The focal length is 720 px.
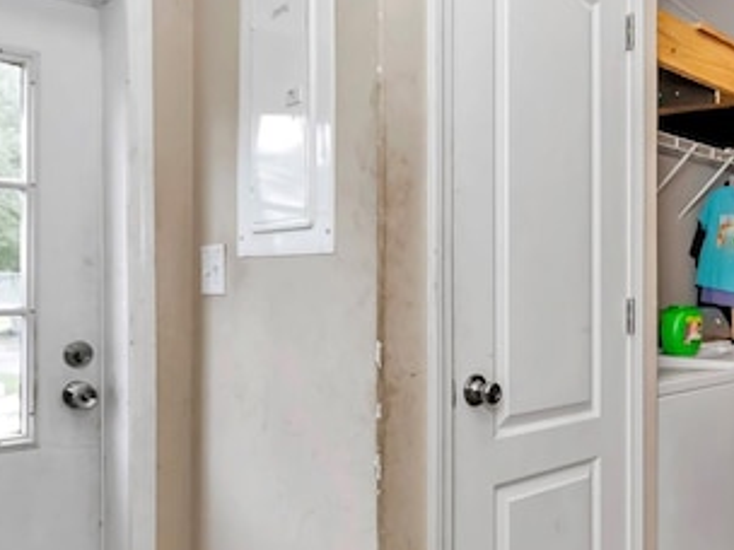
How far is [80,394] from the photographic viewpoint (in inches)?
75.3

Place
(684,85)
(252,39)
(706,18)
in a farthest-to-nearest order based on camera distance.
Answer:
(706,18)
(684,85)
(252,39)

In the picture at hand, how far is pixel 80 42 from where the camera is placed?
1.94 metres

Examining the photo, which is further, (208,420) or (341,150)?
(208,420)

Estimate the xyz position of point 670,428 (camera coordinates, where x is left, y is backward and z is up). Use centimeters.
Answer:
(-85, -191, -43)

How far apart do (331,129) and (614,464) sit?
3.44 feet

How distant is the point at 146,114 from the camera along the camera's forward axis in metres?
1.87

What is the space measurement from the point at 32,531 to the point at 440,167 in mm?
1300

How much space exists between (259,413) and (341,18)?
34.2 inches

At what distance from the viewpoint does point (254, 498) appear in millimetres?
1702

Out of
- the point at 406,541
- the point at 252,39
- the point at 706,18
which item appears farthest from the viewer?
the point at 706,18

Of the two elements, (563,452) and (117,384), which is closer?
(563,452)

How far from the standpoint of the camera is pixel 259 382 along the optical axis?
5.55 feet

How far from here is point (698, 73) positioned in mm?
2211

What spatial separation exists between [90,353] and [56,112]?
1.93 ft

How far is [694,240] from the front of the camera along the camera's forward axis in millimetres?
2957

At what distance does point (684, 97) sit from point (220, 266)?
182cm

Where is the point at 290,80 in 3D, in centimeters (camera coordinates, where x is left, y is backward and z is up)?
(15, -158, 41)

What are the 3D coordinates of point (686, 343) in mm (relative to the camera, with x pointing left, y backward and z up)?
(-1186, -2503, -256)

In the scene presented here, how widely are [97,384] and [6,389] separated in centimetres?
19

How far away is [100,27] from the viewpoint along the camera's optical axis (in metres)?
1.95

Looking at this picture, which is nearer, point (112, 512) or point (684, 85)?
point (112, 512)

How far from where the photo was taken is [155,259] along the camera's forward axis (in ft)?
6.20
